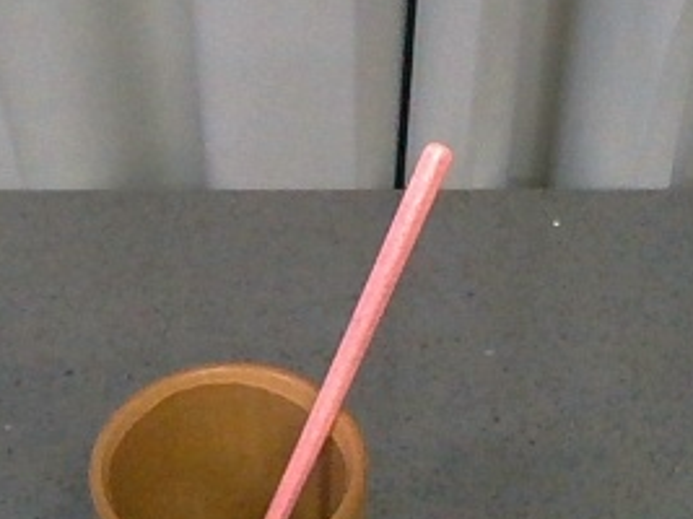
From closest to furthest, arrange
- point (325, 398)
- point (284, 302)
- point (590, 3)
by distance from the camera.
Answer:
point (325, 398) < point (284, 302) < point (590, 3)

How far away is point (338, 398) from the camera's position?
31.4 cm

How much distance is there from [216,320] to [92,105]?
0.581ft

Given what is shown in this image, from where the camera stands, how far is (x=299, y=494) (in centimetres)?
32.9

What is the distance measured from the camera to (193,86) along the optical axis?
0.655m

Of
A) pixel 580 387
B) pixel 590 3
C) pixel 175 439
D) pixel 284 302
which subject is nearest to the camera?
pixel 175 439

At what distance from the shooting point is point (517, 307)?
22.82 inches

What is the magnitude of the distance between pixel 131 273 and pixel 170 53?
0.148 metres

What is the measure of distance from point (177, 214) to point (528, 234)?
216mm

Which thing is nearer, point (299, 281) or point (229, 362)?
point (229, 362)

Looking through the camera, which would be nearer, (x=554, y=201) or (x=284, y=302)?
(x=284, y=302)

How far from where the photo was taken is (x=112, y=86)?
64.4 centimetres

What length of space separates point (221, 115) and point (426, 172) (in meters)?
0.374

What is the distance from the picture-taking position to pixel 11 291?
1.900 ft

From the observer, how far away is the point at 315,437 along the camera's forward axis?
317 millimetres

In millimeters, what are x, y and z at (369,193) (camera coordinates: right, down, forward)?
(14, -43, 670)

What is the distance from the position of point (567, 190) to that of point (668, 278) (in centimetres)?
10.2

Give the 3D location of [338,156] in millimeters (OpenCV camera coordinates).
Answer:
(-6, -65, 655)

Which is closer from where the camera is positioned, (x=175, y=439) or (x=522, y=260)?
(x=175, y=439)

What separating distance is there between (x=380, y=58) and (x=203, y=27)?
10.9cm

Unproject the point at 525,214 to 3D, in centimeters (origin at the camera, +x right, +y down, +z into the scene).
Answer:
(11.1, -2.9, 65.5)

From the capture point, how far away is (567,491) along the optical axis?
0.475 meters

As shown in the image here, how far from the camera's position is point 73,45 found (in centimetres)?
61.3
